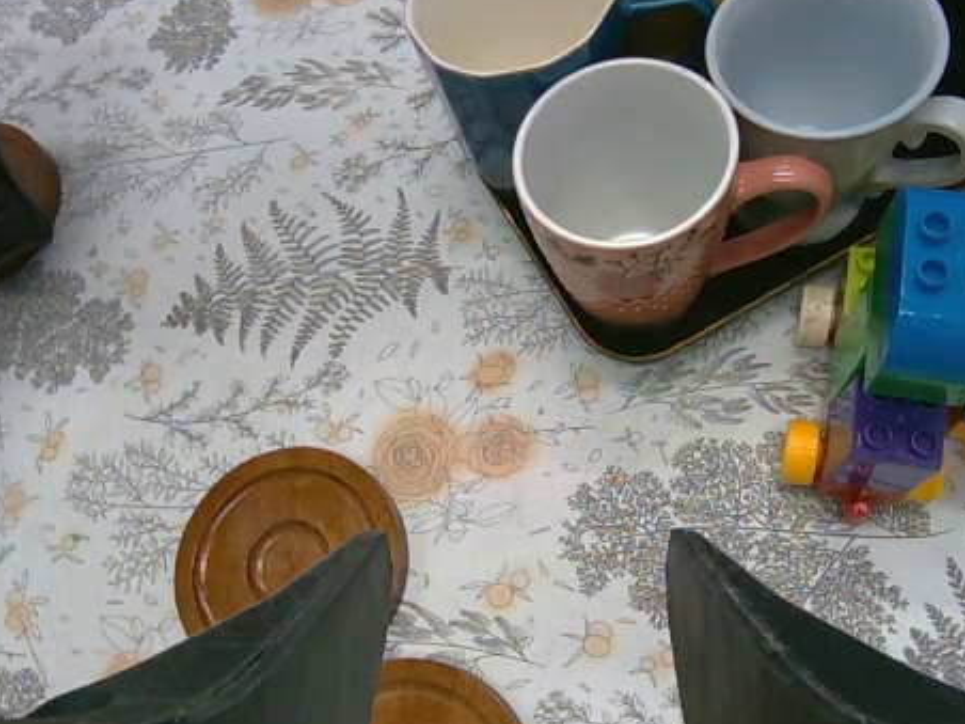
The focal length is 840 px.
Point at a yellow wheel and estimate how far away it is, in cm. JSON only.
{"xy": [801, 451], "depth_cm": 33.9}
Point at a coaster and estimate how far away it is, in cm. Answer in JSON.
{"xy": [289, 505], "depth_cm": 39.0}
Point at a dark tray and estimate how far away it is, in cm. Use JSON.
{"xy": [731, 293], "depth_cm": 36.5}
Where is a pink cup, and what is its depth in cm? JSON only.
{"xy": [630, 180], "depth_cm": 34.1}
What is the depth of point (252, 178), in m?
0.461
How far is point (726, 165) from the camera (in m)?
0.289
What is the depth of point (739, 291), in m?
0.364
